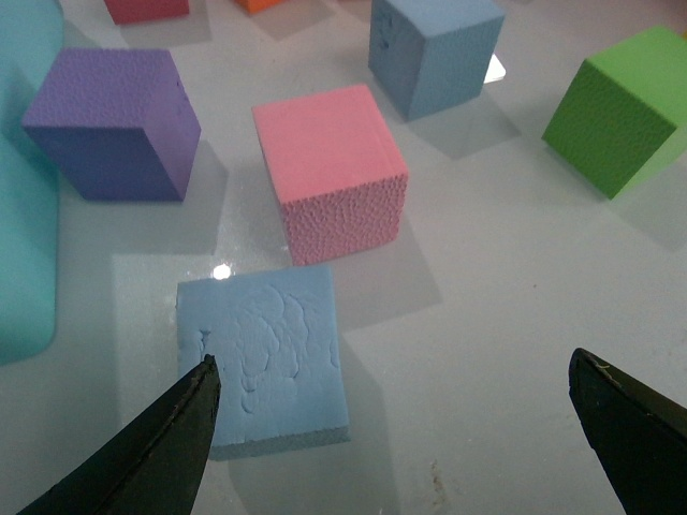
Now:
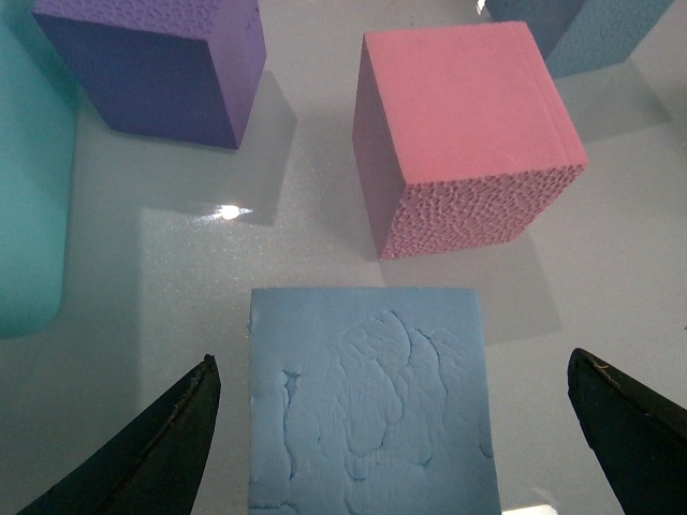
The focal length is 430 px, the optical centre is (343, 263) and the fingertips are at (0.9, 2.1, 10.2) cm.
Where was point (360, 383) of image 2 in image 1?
[250, 332]
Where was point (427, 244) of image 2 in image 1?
[325, 248]
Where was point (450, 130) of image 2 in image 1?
[310, 163]
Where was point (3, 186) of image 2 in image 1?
[7, 244]
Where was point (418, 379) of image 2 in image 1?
[289, 325]
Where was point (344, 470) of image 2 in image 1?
[240, 386]
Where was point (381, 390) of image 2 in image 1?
[264, 335]
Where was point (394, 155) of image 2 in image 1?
[273, 185]
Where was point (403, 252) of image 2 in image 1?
[309, 258]
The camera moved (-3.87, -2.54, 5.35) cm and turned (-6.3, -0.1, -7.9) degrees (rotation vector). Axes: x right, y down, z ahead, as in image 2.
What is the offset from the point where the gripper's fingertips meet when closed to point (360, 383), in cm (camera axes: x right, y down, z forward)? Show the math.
In image 1: (250, 332)
Lens distortion: small
Corrected for the turn = (250, 332) rotated by (6.3, 0.1, 7.9) degrees = (246, 271)
Parallax in x = 246 − 360 = -114 px
Pixels from centre = 246 − 343 = -97 px
Depth = (focal length × move right − pixels from centre × move ahead) / parallax = (430 × (-3.87) − (-97) × 5.35) / (-114) = (-1664.1 − (-518.95)) / (-114) = -1145.15 / (-114) = 10.0 cm
Right of the camera = (x − centre x) × depth / focal length = (360 − 343) × 10.0 / 430 = 0.4 cm
Down from the camera = (y − centre y) × depth / focal length = (383 − 263) × 10.0 / 430 = 2.8 cm
From the fingertips = (right, down, depth) − fingertips = (0.4, 2.8, 10.0) − (0.9, 2.1, 10.2) = (-0.5, 0.7, -0.2) cm
Between the fingers? yes
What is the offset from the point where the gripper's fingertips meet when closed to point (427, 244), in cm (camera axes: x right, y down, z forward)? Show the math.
In image 1: (325, 248)
Lens distortion: small
Corrected for the turn = (325, 248) rotated by (6.3, 0.1, 7.9) degrees = (331, 198)
Parallax in x = 331 − 427 = -96 px
Pixels from centre = 331 − 343 = -12 px
Depth = (focal length × move right − pixels from centre × move ahead) / parallax = (430 × (-3.87) − (-12) × 5.35) / (-96) = (-1664.1 − (-64.2)) / (-96) = -1599.9 / (-96) = 16.7 cm
Right of the camera = (x − centre x) × depth / focal length = (427 − 343) × 16.7 / 430 = 3.3 cm
Down from the camera = (y − centre y) × depth / focal length = (244 − 263) × 16.7 / 430 = -0.7 cm
From the fingertips = (right, down, depth) − fingertips = (3.3, -0.7, 16.7) − (0.9, 2.1, 10.2) = (2.4, -2.8, 6.5) cm
Between the fingers? no
